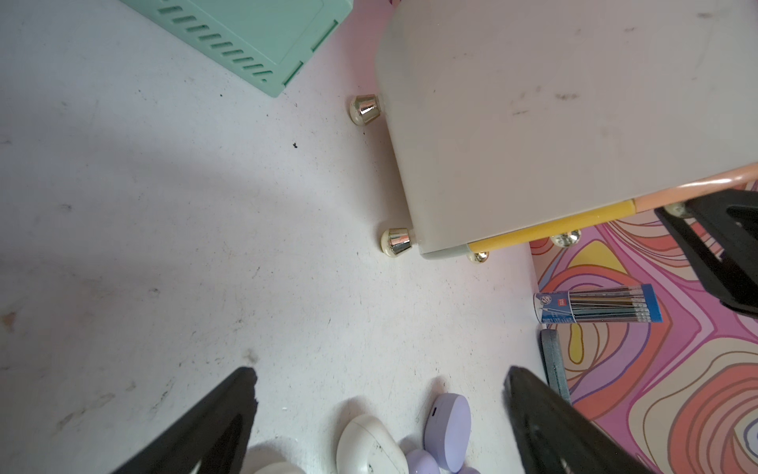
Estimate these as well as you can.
Along the gripper's pointing direction, the lilac earphone case at (448, 422) lies ahead of the fingertips by 7.7 cm.
From the hand's current position, the lilac earphone case at (448, 422) is to the right.
